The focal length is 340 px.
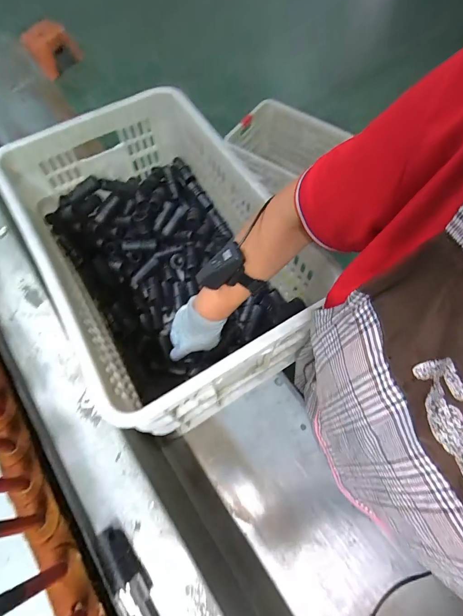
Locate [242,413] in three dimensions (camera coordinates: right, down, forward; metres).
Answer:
(0.023, 0.207, 0.666)

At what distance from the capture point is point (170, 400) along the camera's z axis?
39.6cm

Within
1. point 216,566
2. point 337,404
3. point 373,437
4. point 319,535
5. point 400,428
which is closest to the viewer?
point 400,428

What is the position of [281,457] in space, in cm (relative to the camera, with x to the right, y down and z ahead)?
(9.3, 28.1, 63.8)

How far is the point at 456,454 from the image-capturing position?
0.654ft

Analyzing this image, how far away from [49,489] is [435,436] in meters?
0.46

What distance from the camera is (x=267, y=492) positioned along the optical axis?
24.14 inches

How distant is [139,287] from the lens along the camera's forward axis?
30.28 inches

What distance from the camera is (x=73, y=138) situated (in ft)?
2.17

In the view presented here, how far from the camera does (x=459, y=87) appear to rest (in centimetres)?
19.3

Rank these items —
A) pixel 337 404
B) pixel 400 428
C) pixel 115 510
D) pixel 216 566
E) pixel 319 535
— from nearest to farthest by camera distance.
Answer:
pixel 400 428 → pixel 337 404 → pixel 115 510 → pixel 216 566 → pixel 319 535

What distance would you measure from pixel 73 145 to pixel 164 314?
0.39 m

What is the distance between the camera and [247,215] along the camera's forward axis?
0.63 m

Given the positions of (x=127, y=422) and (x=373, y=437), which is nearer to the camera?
(x=373, y=437)

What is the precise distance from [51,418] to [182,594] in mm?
289

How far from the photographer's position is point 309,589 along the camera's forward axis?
554 mm

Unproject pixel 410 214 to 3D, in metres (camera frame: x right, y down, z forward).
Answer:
(0.120, -0.063, 0.225)

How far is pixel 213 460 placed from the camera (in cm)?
63.1

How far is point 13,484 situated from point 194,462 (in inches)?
12.48

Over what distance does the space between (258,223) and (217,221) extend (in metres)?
0.32

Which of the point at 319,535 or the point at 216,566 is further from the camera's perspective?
the point at 319,535

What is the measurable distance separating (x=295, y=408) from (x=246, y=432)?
0.11 m

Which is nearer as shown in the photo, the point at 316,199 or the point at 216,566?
the point at 316,199
